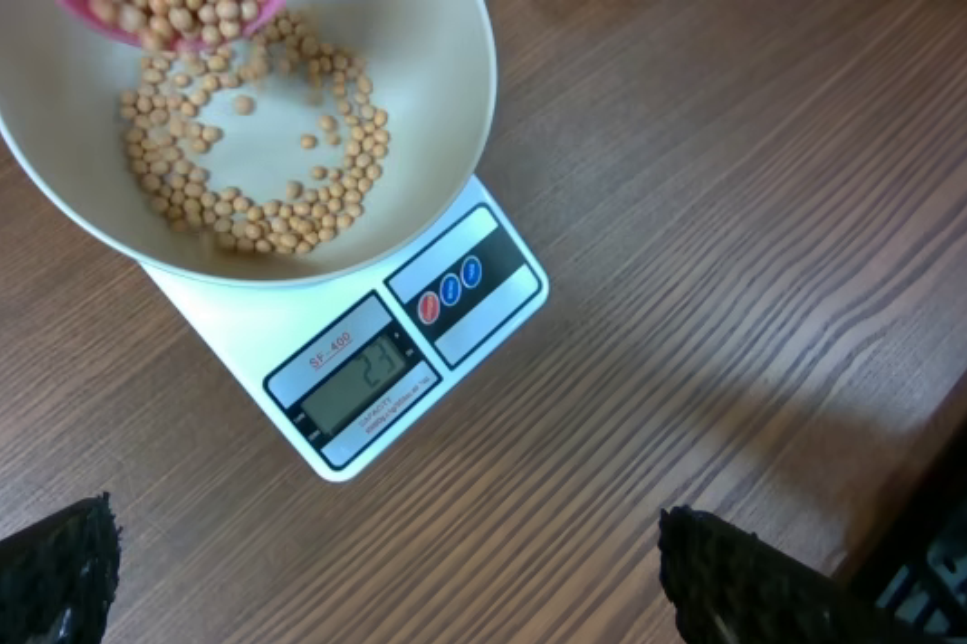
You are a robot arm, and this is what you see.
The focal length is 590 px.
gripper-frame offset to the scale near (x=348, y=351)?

2.5 cm to the left / 5.7 cm down / 16.7 cm forward

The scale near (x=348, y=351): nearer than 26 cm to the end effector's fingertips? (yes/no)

yes

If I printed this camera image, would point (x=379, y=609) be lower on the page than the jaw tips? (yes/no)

yes

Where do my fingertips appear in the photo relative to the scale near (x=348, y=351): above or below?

below

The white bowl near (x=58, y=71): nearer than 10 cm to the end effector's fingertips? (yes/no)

no

